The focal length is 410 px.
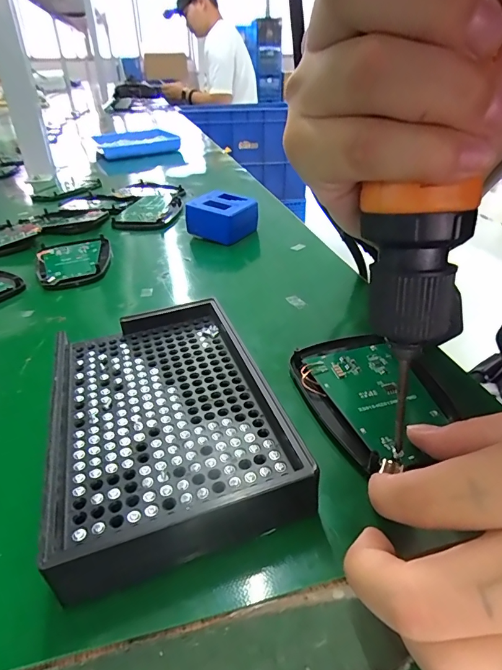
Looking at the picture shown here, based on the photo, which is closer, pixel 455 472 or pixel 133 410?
pixel 455 472

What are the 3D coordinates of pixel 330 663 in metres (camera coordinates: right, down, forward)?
(0.022, 0.090, 0.113)

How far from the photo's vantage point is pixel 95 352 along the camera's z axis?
0.736 feet

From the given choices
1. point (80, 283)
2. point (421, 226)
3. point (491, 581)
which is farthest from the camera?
point (80, 283)

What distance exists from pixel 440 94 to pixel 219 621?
157mm

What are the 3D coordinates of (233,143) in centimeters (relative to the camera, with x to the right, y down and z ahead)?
(-7.1, -79.6, 171.4)

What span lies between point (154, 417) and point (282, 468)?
62 mm

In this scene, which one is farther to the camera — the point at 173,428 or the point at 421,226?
the point at 173,428

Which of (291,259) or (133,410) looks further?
(291,259)

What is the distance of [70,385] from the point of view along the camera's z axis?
0.661 feet

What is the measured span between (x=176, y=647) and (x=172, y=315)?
16.0 cm

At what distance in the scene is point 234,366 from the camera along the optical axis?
0.206m

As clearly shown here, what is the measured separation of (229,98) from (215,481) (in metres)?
2.366

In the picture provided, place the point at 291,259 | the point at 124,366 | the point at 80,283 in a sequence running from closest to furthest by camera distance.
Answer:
the point at 124,366 < the point at 80,283 < the point at 291,259

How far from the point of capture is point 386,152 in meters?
0.107

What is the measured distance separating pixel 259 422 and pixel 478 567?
9.4 cm

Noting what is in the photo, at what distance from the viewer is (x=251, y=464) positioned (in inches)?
6.12

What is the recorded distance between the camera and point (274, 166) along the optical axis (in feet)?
5.889

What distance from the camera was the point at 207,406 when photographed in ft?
0.598

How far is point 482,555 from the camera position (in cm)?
9.8

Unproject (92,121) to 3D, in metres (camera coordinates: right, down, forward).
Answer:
(-0.754, -1.016, 1.959)

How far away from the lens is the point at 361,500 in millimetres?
152
